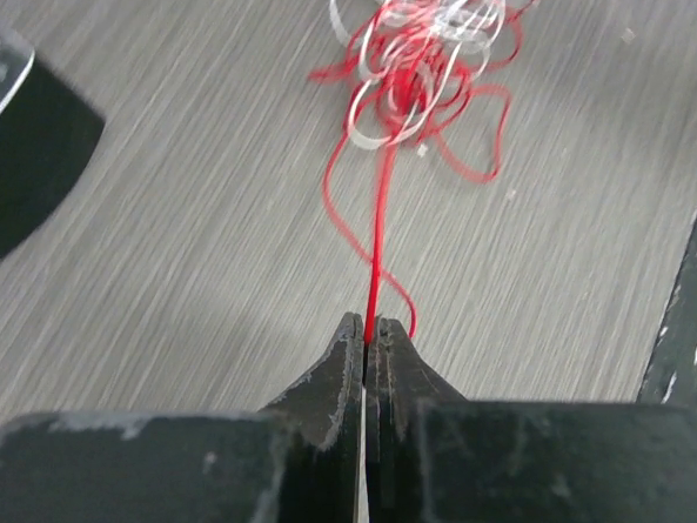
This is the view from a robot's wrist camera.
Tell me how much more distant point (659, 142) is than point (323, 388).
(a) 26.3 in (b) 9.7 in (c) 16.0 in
b
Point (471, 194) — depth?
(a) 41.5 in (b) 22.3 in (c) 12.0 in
c
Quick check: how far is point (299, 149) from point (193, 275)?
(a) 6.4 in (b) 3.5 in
b
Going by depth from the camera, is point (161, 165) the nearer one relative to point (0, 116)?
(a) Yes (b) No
b
